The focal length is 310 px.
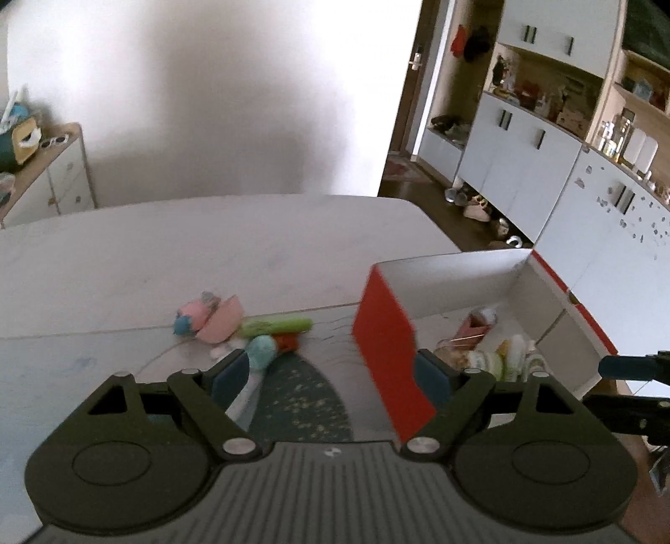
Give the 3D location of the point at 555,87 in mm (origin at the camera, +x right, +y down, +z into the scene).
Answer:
(1608, -1384, 1510)

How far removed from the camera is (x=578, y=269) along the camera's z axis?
1454mm

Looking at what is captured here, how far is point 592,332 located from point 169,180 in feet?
4.334

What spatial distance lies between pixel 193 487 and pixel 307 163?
50.41 inches

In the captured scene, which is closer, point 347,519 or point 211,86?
point 347,519

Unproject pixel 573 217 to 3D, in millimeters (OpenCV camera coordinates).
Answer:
(1438, -365, 1438)

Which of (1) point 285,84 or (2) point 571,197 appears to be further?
(2) point 571,197

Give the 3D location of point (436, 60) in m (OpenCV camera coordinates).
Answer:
(0.925, -1.958, 2.189)

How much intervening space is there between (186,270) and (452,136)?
268.4 cm

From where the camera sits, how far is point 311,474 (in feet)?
0.169

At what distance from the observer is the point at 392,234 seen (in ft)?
1.787

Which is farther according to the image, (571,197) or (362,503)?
(571,197)

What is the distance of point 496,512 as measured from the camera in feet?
0.124

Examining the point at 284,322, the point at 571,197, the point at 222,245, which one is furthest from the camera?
the point at 571,197

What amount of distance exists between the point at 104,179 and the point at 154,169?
22.5cm

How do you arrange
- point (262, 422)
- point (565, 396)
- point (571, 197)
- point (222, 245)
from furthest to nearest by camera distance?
point (571, 197), point (222, 245), point (262, 422), point (565, 396)

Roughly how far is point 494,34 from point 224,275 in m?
2.882

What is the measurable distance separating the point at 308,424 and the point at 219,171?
1.088m

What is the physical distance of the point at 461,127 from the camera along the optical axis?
2367 millimetres

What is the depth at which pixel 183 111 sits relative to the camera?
2.959 ft

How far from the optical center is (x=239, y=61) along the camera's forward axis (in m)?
0.846

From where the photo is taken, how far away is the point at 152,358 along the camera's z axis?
0.300 m

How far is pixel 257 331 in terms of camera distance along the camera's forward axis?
320 mm
